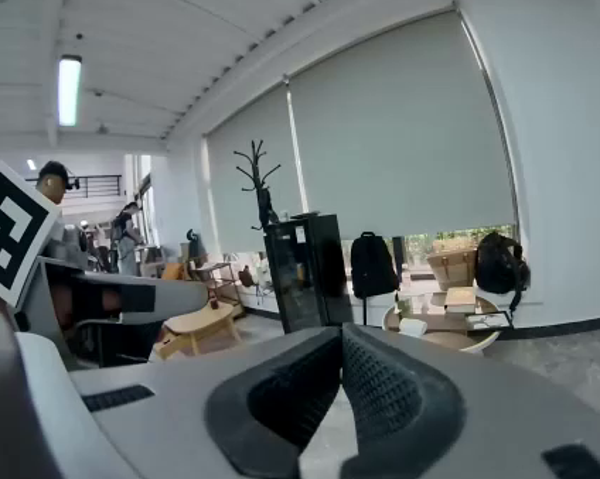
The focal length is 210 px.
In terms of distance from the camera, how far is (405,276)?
1.560m

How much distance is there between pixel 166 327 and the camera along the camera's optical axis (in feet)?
5.320

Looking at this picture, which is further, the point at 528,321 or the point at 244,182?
the point at 244,182

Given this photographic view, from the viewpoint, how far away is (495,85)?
2.908 feet

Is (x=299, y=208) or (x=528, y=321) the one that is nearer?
(x=528, y=321)

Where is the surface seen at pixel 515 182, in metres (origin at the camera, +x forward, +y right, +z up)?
(0.995, 1.482, 0.374)

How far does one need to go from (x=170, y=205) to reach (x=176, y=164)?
0.822m

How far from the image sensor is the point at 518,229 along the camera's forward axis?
1056 millimetres

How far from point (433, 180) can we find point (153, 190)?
220.92 inches

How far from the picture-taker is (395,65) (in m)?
1.386

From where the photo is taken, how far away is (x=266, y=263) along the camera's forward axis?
8.028 feet

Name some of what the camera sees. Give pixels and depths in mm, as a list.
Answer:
- table (447, 320): 899 mm

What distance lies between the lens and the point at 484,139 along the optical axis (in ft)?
3.581

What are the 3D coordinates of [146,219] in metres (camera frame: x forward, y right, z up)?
(4.852, -3.781, 0.417)

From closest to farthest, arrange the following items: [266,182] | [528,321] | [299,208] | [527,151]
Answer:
[527,151], [528,321], [299,208], [266,182]

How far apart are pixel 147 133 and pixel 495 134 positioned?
511.5 centimetres

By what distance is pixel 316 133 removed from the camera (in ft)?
6.590

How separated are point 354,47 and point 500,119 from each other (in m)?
1.520
